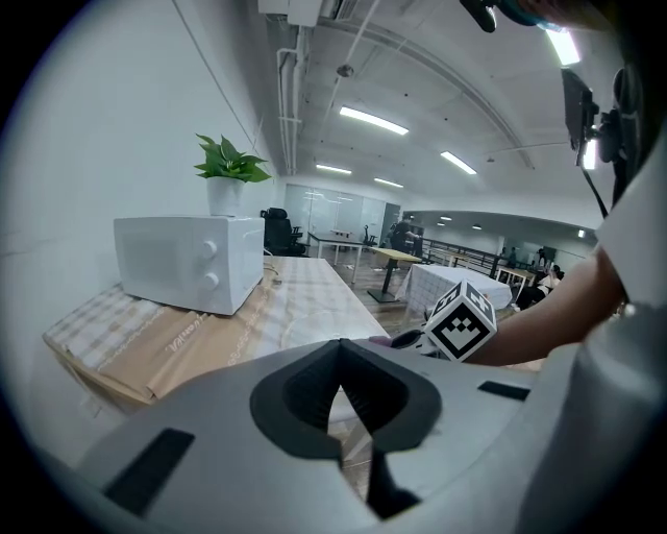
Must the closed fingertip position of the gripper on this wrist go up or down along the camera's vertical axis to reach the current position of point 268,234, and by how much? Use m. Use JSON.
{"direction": "up", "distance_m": 0.495}

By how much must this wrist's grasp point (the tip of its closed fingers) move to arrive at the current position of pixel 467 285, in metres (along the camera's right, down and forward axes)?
(0.169, -0.025, 0.066)

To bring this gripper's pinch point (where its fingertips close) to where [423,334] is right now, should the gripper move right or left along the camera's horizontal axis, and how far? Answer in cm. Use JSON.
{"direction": "right", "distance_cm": 13.4}

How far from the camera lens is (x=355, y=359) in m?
0.086

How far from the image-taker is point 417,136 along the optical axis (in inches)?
116.01

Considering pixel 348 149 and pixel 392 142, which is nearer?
pixel 392 142

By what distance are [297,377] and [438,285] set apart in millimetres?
1329

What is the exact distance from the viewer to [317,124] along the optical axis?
3.234 metres

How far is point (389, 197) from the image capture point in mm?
5661

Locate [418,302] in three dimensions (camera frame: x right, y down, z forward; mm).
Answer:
(732, 344, 1290)

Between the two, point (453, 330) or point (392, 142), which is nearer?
point (453, 330)

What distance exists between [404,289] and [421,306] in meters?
0.238

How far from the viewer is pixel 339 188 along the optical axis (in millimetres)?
5385

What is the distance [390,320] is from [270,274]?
62.25 inches

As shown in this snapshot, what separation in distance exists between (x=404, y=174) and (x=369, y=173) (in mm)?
1338

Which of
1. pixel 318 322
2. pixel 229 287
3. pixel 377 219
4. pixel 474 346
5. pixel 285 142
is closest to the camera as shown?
pixel 474 346

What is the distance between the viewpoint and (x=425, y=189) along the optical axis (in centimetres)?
528.1

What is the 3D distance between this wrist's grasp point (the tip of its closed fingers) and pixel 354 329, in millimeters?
325

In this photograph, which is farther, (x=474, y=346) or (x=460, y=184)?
(x=460, y=184)

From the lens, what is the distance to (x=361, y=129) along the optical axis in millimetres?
3234

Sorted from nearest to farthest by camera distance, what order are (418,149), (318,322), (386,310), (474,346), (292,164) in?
(474,346)
(318,322)
(386,310)
(418,149)
(292,164)

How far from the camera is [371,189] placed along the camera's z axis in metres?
5.506

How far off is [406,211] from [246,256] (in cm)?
650.2

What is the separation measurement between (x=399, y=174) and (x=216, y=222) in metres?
6.454

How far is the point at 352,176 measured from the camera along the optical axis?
5317 millimetres

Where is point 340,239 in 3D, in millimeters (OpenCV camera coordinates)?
(68, -425, 2637)

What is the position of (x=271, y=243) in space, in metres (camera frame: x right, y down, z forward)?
(-0.945, -0.306, 2.189)
